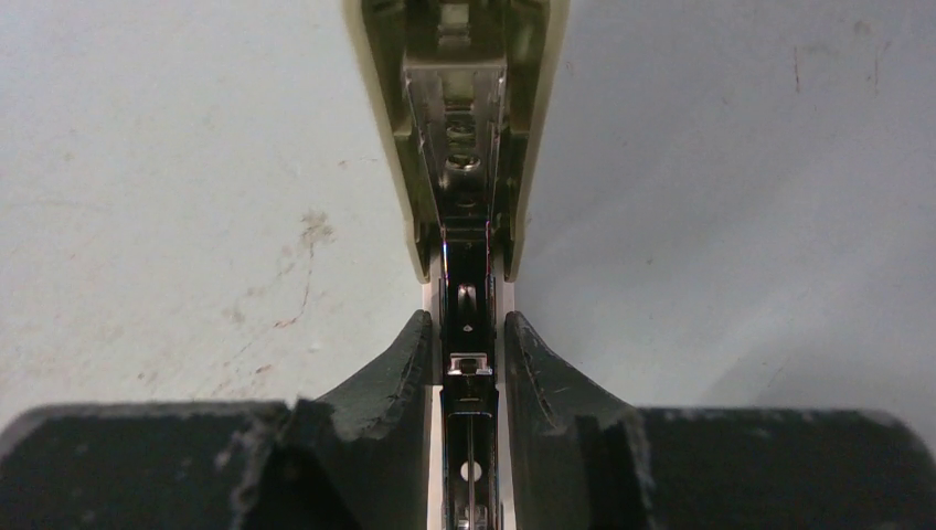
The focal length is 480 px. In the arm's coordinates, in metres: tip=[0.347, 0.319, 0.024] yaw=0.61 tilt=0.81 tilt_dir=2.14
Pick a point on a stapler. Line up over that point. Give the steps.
Stapler: at (469, 436)
Going straight down, the gripper lands at: (469, 322)
Gap right in the picture ≈ -0.001 m
Gap up in the picture ≈ -0.029 m
Picture right, in the arm's axes = (cos(yaw), sin(yaw)) = (cos(0.61), sin(0.61)) = (0.820, 0.573)
Picture up, in the arm's axes = (-sin(yaw), cos(yaw)) = (-0.573, 0.820)
Move = gap right · picture right + gap up · picture up = -0.001 · (0.820, 0.573) + (-0.029) · (-0.573, 0.820) = (0.016, -0.024) m
Target = tip + move = (0.347, 0.319) + (0.016, -0.024) = (0.363, 0.295) m
Distance to move = √(0.016² + (-0.024)²) = 0.029 m
Lined up before the move (within 0.02 m)? 0.029 ≥ 0.02, so no
